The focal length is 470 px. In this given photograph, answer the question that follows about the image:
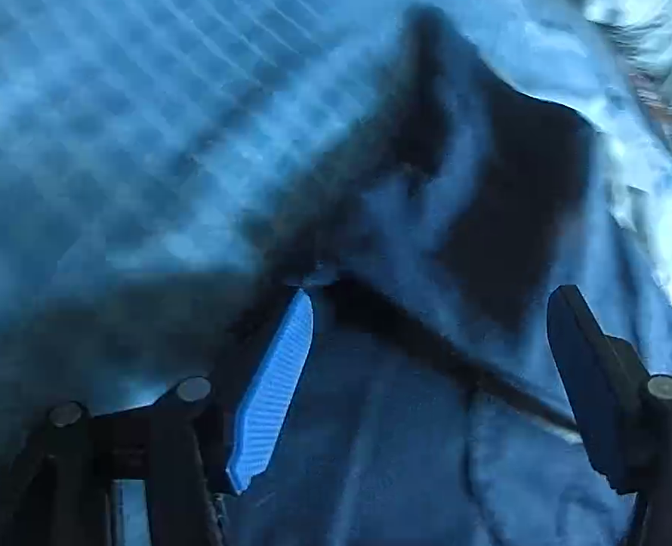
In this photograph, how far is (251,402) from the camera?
0.082 m

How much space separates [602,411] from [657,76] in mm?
1220

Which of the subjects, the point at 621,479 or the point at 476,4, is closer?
the point at 621,479

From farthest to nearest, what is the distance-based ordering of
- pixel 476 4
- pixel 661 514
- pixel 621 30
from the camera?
pixel 621 30
pixel 476 4
pixel 661 514

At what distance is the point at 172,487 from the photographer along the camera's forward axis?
0.062 metres

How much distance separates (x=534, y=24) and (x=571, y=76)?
0.073 meters

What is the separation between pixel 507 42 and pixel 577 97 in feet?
0.509

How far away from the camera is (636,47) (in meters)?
0.833

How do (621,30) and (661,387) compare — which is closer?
(661,387)

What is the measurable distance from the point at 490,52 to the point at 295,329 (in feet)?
0.857

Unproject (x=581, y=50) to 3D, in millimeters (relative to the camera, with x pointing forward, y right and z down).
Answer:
(564, 359, -329)

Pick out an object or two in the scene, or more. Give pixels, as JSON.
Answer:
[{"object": "blue checked bedsheet", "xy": [78, 22]}, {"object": "navy garment", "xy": [402, 461]}]

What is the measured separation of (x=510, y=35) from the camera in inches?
13.07

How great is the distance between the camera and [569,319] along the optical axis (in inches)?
3.75

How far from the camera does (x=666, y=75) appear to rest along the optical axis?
87.0 cm

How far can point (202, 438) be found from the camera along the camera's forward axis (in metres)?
0.075

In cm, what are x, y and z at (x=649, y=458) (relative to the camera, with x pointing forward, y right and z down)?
(6.0, 4.9, 3.3)

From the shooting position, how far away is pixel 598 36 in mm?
781
